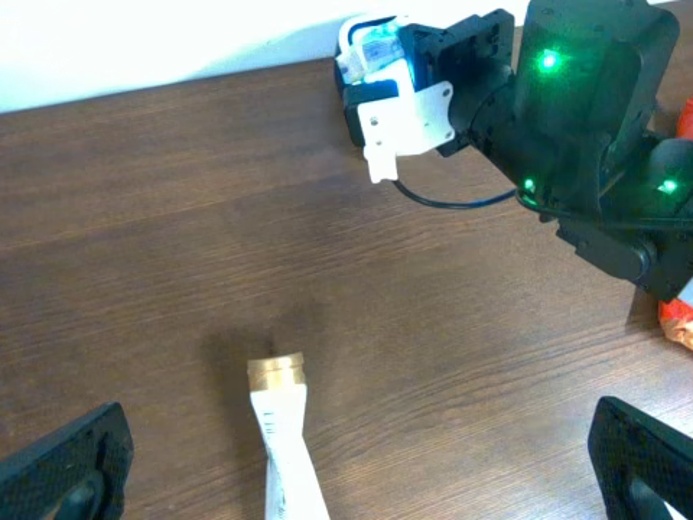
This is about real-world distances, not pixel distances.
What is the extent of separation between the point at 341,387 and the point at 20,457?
385 mm

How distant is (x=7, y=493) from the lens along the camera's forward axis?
68mm

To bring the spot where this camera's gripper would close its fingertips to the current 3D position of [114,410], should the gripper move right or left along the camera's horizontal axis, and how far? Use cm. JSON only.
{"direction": "left", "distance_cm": 4.9}

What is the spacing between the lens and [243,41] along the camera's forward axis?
1.616 ft

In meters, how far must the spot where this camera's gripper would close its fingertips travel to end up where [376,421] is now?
0.366

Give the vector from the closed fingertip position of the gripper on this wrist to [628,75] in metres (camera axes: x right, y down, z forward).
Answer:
(0.130, -0.120, 0.118)

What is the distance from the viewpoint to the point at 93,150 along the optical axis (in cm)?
48.6

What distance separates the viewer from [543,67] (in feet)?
0.781

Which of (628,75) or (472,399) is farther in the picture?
(472,399)

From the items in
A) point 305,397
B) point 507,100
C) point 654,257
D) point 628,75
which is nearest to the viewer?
point 628,75

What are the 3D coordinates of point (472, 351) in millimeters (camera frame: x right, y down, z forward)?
(128, 93, 470)

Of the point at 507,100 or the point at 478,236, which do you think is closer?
the point at 507,100

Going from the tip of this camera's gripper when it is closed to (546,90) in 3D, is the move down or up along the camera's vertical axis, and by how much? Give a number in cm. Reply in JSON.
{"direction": "up", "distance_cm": 12.4}

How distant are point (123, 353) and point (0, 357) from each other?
10.2 centimetres

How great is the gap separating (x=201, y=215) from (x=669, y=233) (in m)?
0.399

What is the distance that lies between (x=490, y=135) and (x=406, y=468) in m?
0.304

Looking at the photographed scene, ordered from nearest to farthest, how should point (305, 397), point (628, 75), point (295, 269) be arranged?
point (628, 75)
point (305, 397)
point (295, 269)

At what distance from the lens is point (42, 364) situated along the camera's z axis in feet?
1.387

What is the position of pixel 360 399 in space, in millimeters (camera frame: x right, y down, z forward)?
(13, 132, 444)

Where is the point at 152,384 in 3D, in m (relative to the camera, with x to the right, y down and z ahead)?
(-0.175, 0.113, 0.428)

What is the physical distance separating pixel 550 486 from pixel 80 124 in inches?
23.40

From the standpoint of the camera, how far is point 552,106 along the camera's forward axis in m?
0.249

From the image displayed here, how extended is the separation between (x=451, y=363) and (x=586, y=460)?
16.5cm

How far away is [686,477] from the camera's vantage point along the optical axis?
0.213 ft

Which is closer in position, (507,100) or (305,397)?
(507,100)

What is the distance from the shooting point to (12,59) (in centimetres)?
43.8

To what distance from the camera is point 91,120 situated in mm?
495
